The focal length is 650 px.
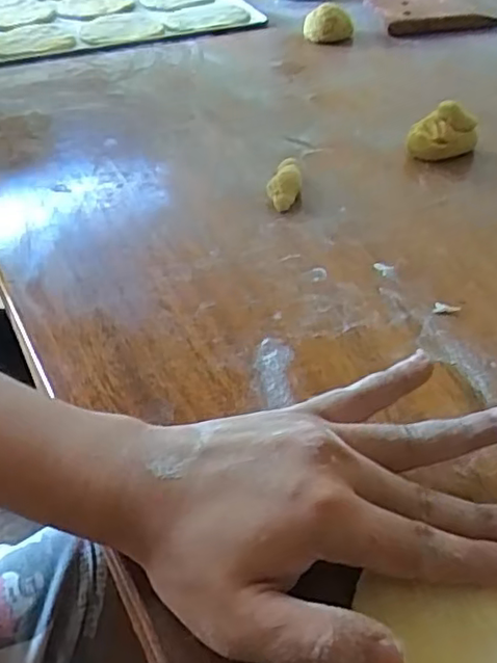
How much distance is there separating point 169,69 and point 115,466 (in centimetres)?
57.3

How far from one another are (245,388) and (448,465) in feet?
0.36

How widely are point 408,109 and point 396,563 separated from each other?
1.657 ft

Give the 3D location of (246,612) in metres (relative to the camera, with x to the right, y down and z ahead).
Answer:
(-0.001, 0.098, 0.225)

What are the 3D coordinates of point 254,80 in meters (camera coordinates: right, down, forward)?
(0.006, -0.267, 0.689)

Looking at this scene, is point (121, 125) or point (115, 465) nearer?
point (115, 465)

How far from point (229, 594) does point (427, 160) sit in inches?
16.41

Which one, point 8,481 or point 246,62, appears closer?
point 8,481

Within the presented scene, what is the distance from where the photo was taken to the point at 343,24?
77.0 cm

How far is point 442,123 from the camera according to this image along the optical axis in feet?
1.73

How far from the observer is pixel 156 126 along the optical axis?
60.5 centimetres

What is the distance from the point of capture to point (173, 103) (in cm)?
64.6

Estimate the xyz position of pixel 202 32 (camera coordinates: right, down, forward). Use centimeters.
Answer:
(-5.8, -37.3, 80.7)

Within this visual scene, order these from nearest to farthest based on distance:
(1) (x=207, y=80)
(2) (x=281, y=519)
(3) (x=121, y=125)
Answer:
(2) (x=281, y=519)
(3) (x=121, y=125)
(1) (x=207, y=80)

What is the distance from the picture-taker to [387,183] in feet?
1.71

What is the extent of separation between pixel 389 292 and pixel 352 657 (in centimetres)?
24.1

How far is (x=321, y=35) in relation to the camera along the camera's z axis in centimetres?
77.1

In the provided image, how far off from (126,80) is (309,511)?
0.59m

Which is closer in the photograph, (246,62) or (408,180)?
(408,180)

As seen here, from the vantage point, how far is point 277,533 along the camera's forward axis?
0.768 ft

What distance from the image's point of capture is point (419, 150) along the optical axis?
532mm

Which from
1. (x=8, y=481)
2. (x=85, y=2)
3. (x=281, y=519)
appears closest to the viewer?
(x=281, y=519)

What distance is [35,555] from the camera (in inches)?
18.46
